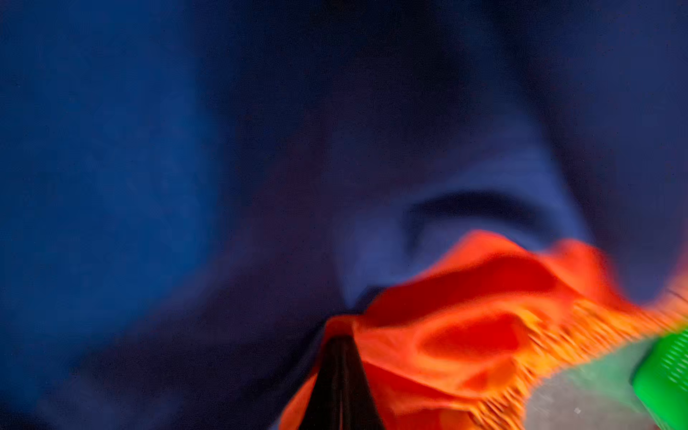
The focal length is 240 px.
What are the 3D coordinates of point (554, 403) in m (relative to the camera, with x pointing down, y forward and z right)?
(0.212, 0.288, 0.253)

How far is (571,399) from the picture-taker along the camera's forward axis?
305 mm

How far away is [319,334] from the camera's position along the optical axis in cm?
11.8

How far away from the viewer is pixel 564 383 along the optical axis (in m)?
0.28

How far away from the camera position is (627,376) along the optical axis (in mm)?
366

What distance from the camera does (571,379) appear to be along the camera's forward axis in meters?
0.29

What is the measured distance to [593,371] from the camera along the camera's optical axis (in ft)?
1.00

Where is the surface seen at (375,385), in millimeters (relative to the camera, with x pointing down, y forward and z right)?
(87, 131, 19)

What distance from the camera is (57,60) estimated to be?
0.07 meters

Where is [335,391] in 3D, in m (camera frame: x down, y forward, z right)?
(0.047, 0.069, -0.002)

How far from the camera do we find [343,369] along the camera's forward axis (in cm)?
7.6

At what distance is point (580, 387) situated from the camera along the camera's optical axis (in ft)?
1.00
